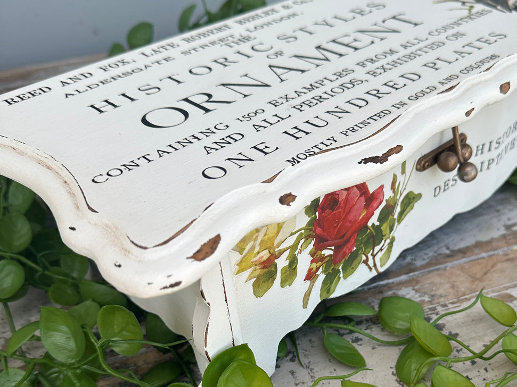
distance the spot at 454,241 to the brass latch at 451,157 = 3 in
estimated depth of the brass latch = 16 in
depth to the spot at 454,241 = 19 in
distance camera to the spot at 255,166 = 13 in
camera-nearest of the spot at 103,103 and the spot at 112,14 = the spot at 103,103
